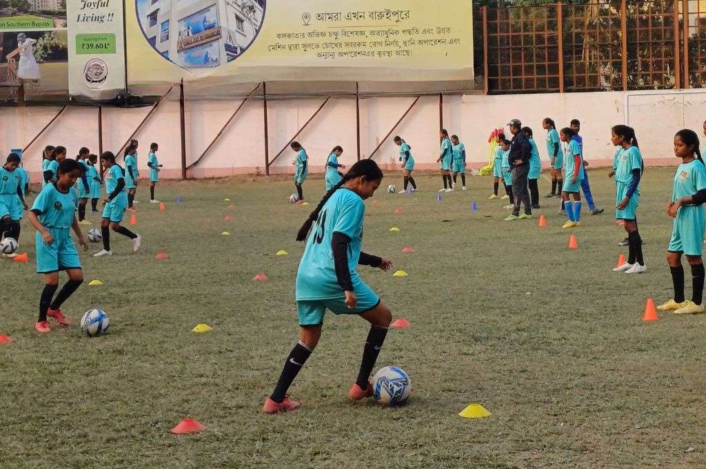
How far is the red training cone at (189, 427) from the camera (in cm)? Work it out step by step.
Endpoints: (170, 430), (204, 426)
Physical span ≈ 20.8 cm
Span in pixels = sqrt((204 - 170)^2 + (430 - 426)^2) = 34 px
Focal length ≈ 970 px
Depth = focal length * physical span / span in pixels = 970 * 20.8 / 34 = 593.4 cm
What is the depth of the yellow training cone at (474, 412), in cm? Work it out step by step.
Endpoints: (458, 413), (490, 413)
Physical span ≈ 20.2 cm
Span in pixels = 490 - 458 = 32 px
Depth = focal length * physical span / span in pixels = 970 * 20.2 / 32 = 612.3 cm
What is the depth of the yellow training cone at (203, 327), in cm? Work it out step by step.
Endpoints: (191, 330), (212, 328)
Physical span ≈ 19.8 cm
Span in pixels = sqrt((212 - 191)^2 + (330 - 328)^2) = 21 px
Depth = focal length * physical span / span in pixels = 970 * 19.8 / 21 = 914.6 cm
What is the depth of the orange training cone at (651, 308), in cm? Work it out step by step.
Endpoints: (650, 298), (650, 321)
Physical span ≈ 21.5 cm
Span in pixels = 321 - 298 = 23 px
Depth = focal length * physical span / span in pixels = 970 * 21.5 / 23 = 906.7 cm
